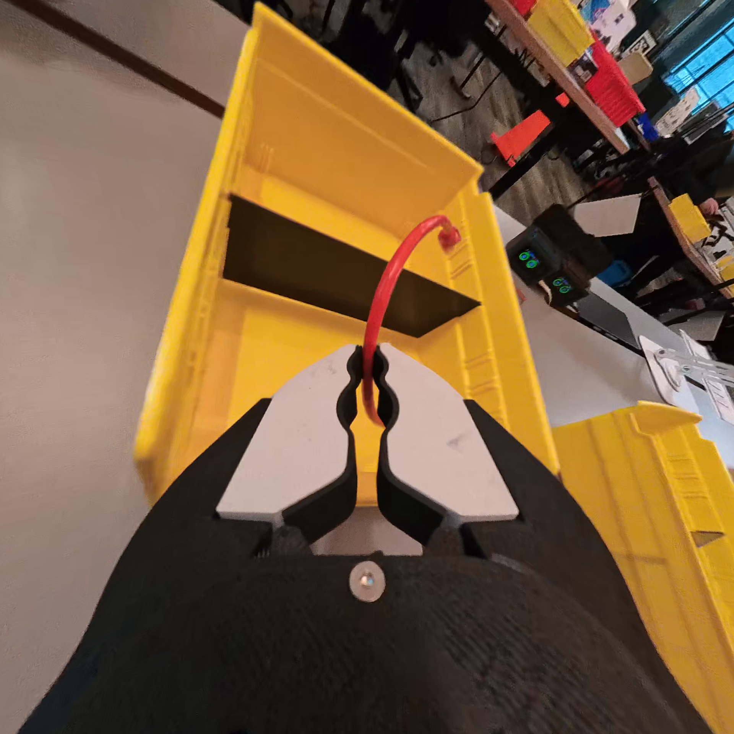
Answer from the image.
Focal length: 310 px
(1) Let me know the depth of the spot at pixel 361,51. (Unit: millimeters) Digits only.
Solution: 1446
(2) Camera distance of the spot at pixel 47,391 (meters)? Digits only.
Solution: 0.158
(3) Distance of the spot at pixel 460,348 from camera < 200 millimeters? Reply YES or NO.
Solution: NO
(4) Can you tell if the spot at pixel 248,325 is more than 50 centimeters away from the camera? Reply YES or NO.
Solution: NO
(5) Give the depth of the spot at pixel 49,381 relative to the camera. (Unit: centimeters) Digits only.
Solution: 16.0
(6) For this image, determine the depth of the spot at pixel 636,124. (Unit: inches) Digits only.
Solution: 136.2
